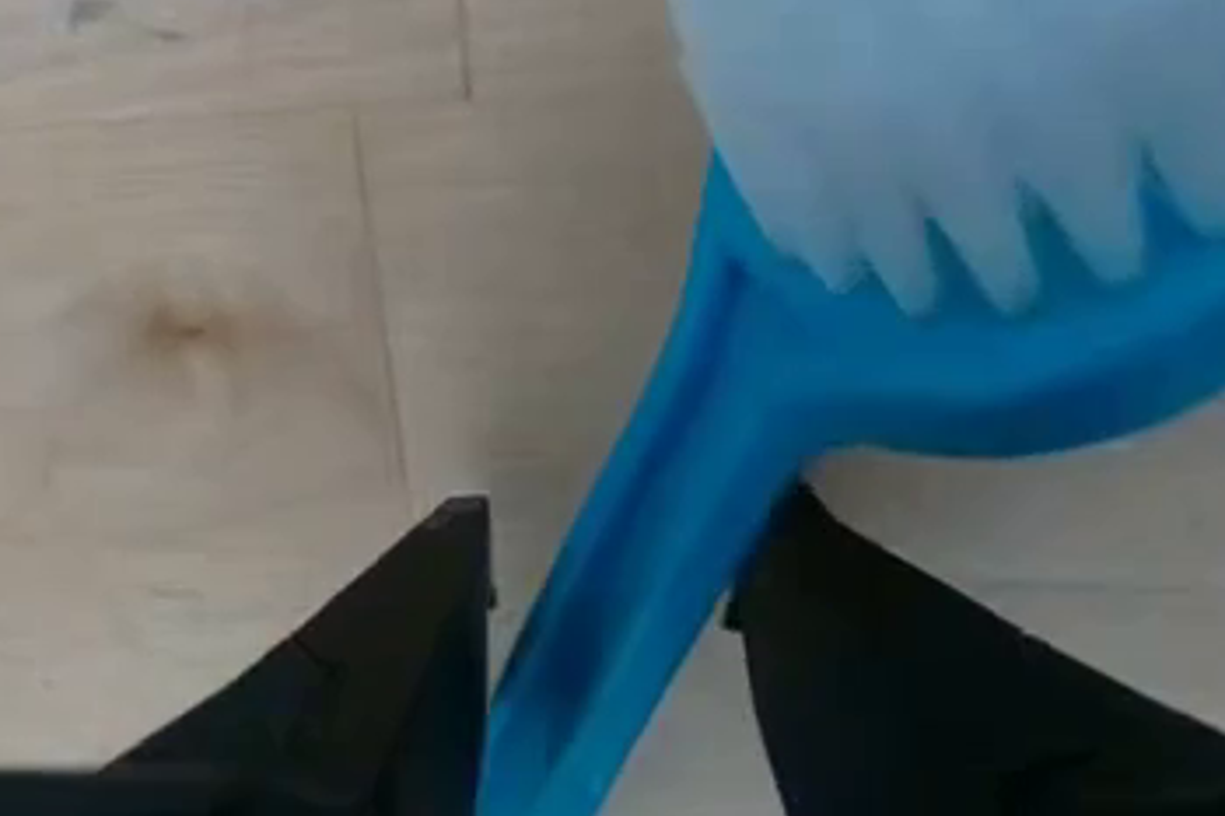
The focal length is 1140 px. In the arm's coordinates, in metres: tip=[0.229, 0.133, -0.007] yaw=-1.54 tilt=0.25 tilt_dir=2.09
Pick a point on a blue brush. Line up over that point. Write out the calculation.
Blue brush: pixel (775, 464)
Where the gripper would land: (605, 534)
Error right in the image ≈ 0.014 m
Error up in the image ≈ 0.023 m
Image right, in the arm's axes = (cos(yaw), sin(yaw)) = (cos(-1.54), sin(-1.54)) = (0.031, -1.000)
Image up, in the arm's axes = (-sin(yaw), cos(yaw)) = (1.000, 0.031)
Move = error right · image right + error up · image up = 0.014 · (0.031, -1.000) + 0.023 · (1.000, 0.031) = (0.023, -0.013) m
Goal = tip + move = (0.229, 0.133) + (0.023, -0.013) = (0.252, 0.120) m
Length of the move = √(0.023² + (-0.013)²) = 0.026 m
Lined up already (within 0.02 m)? 0.026 ≥ 0.02, so no
